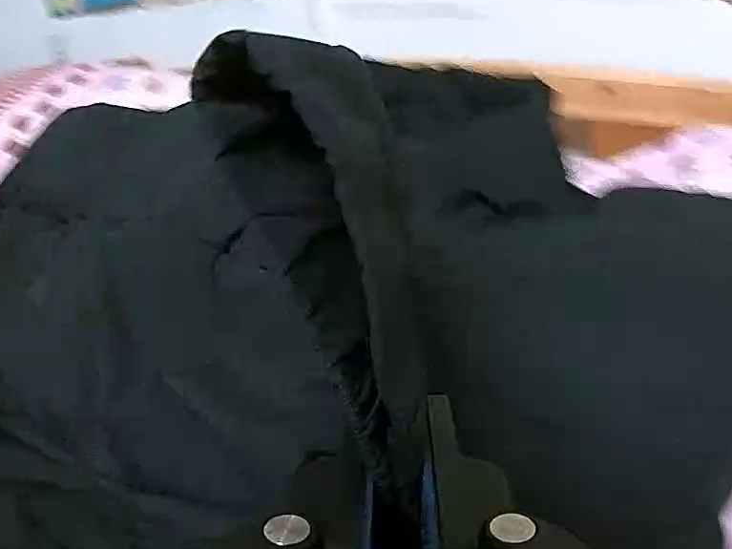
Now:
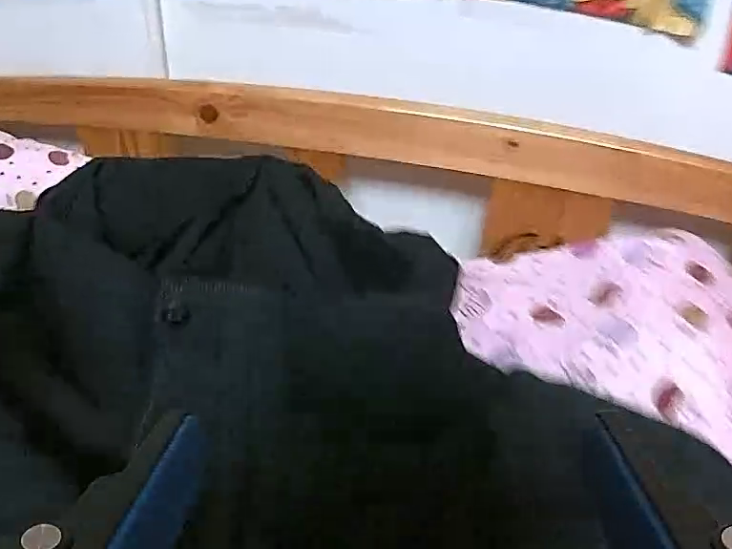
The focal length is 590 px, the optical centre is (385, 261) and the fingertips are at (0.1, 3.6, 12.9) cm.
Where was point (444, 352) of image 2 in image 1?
[548, 167]
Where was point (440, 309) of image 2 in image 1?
[546, 127]
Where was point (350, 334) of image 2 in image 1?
[473, 147]
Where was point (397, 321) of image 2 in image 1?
[511, 134]
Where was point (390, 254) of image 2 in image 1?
[504, 87]
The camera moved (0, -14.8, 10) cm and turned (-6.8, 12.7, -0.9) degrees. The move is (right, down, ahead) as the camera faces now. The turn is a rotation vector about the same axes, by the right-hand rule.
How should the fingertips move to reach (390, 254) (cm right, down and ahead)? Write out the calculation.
Same point in image 1: (504, 87)
Lens distortion: small
With the camera's turn undone = (504, 87) rotated by (6.8, -12.7, 0.9) degrees = (377, 13)
Shift in y = 13 − 254 = -241 px
Pixels from centre = 13 − 261 = -248 px
Depth = (focal length × move down − pixels from centre × move ahead) ÷ shift = (590 × (-14.8) − (-248) × 10) ÷ (-241) = (-8732 − (-2480)) ÷ (-241) = -6252 ÷ (-241) = 25.9 cm
Right of the camera = (x − centre x) × depth ÷ focal length = (390 − 385) × 25.9 ÷ 590 = 0.2 cm
Down from the camera = (y − centre y) × depth ÷ focal length = (254 − 261) × 25.9 ÷ 590 = -0.3 cm
From the fingertips = (right, down, depth) − fingertips = (0.2, -0.3, 25.9) − (0.1, 3.6, 12.9) = (0.1, -3.9, 13.0) cm
Would the fingertips close on that exact spot? no
